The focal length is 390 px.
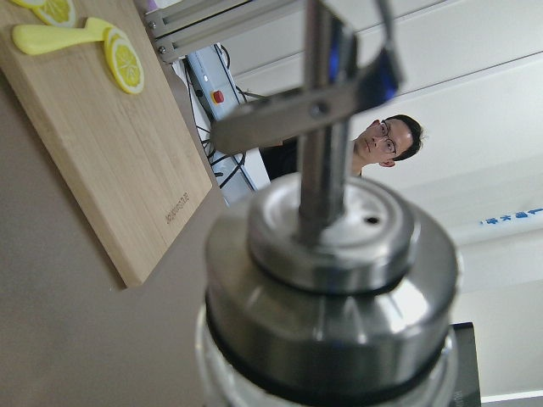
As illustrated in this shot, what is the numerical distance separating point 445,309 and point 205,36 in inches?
19.49

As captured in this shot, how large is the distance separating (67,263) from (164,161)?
18.0cm

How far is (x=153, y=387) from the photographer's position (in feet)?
1.21

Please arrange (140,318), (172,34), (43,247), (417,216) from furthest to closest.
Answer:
(172,34)
(140,318)
(43,247)
(417,216)

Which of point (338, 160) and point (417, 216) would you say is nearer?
point (338, 160)

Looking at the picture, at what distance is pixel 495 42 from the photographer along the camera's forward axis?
2051 mm

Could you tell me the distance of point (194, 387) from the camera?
0.43 m

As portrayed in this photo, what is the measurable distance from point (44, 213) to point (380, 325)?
27.3 cm

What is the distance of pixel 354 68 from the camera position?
11.7 centimetres

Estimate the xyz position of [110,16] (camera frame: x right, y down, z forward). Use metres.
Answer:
(-0.175, -0.201, 0.423)

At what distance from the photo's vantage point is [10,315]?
0.25 m

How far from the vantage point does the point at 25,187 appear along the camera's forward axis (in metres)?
0.29

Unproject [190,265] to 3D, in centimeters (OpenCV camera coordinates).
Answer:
(-10.2, 7.9, 48.9)

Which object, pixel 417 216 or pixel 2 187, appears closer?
pixel 417 216

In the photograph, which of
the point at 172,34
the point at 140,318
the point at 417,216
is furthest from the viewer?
the point at 172,34

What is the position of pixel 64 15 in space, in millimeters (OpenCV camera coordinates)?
(-183, -164, 344)

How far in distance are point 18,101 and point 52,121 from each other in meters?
0.03

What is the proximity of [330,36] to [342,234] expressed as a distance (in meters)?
0.06

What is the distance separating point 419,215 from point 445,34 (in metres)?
2.28

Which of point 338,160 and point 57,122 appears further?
point 57,122

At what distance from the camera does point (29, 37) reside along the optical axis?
0.964 feet

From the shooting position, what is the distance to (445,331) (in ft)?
0.44

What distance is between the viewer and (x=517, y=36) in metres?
2.02
